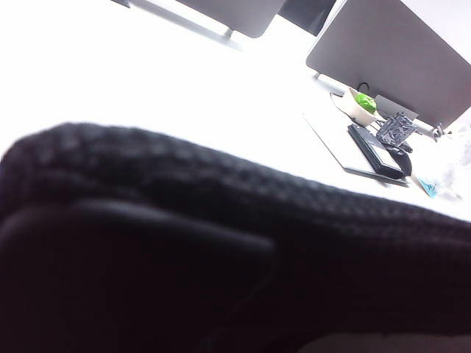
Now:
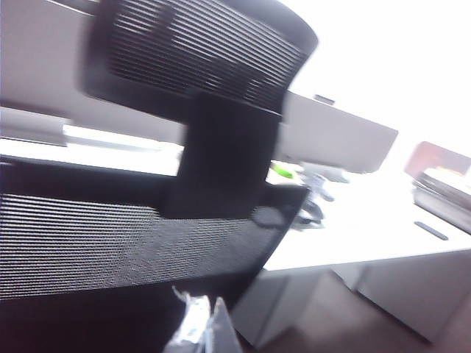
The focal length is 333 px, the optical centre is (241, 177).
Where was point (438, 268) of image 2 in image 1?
out of view
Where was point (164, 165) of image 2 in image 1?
[237, 62]
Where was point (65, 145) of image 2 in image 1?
[128, 6]
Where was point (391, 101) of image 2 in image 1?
out of view
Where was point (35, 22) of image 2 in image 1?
out of view
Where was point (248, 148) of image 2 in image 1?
out of view
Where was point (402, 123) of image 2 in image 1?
out of view
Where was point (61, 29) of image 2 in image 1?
out of view
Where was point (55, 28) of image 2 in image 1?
out of view
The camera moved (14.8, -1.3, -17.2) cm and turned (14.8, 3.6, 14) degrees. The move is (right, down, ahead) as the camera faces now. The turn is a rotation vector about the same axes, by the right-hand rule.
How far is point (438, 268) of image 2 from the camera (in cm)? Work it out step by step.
Match in image 1: out of view, so can't triangulate
Depth by eye ≈ 242.1 cm
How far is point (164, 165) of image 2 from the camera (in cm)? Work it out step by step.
Match in image 1: (237, 62)
Lens distortion: small
With the camera's turn undone = (237, 62) rotated by (-14.8, -3.6, -14) degrees = (201, 158)
Shift in x = 201 - 164 = 37 px
Pixels from centre = 201 - 241 = -40 px
Depth = (focal length × move right - pixels from centre × move ahead) / shift = (333 × 14.8 - (-40) × (-17.2)) / 37 = (4928.4 - 688) / 37 = 4240.4 / 37 = 114.6 cm
